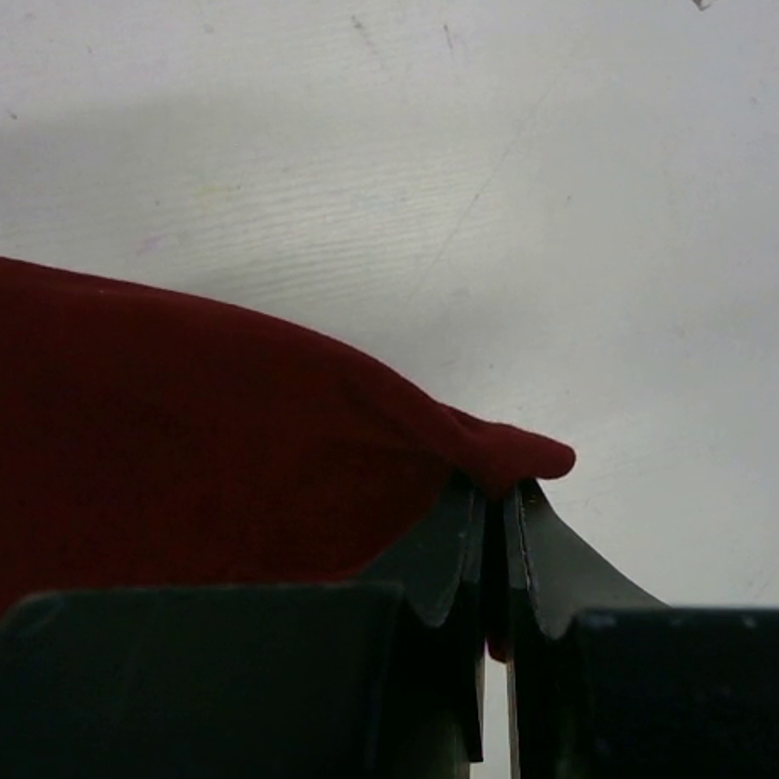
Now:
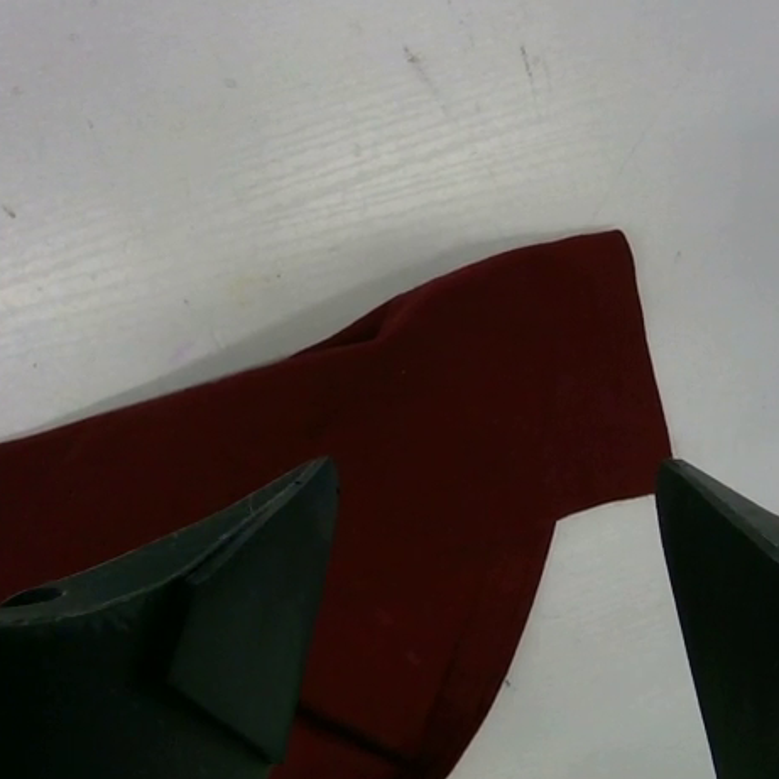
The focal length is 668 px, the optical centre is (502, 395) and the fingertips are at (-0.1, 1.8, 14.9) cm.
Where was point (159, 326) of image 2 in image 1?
[132, 221]
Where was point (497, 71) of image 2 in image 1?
[425, 42]
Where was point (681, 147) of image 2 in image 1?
[569, 114]
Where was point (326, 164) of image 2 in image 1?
[284, 103]
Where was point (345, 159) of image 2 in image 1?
[300, 101]
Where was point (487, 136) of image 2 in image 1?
[415, 91]
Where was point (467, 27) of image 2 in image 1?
[402, 5]
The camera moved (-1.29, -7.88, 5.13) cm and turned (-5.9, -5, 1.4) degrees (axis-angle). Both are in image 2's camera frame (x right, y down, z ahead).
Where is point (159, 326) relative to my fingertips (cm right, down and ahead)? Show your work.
Same point in image 1: (132, 221)
Lens distortion: small
With the camera's turn undone = (132, 221) rotated by (5.9, 5, -1.4) degrees = (190, 163)
Disparity in y = 163 − 326 = -163 px
Pixels from centre = 163 − 395 = -232 px
Depth = (focal length × move down − pixels from centre × move ahead) / disparity = (668 × (-7.88) − (-232) × 5.13) / (-163) = (-5263.84 − (-1190.16)) / (-163) = -4073.68 / (-163) = 25.0 cm
Right of the camera ≈ -13.0 cm
Down from the camera ≈ -2.6 cm
From the fingertips = (right, down, depth) − fingertips = (-13.0, -2.6, 25.0) − (-0.1, 1.8, 14.9) = (-12.9, -4.4, 10.1) cm
Between the fingers? no
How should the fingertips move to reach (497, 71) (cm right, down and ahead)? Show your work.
Same point in image 1: (425, 42)
Lens distortion: small
With the camera's turn undone = (425, 42) rotated by (5.9, 5, -1.4) degrees = (471, -47)
Disparity in y = -47 − 71 = -118 px
Pixels from centre = -47 − 395 = -442 px
Depth = (focal length × move down − pixels from centre × move ahead) / disparity = (668 × (-7.88) − (-442) × 5.13) / (-118) = (-5263.84 − (-2267.46)) / (-118) = -2996.38 / (-118) = 25.4 cm
Right of the camera = (x − centre x) × depth / focal length = (497 − 502) × 25.4 / 668 = -0.2 cm
Down from the camera = (y − centre y) × depth / focal length = (71 − 395) × 25.4 / 668 = -12.3 cm
From the fingertips = (right, down, depth) − fingertips = (-0.2, -12.3, 25.4) − (-0.1, 1.8, 14.9) = (-0.1, -14.1, 10.5) cm
Between the fingers? no
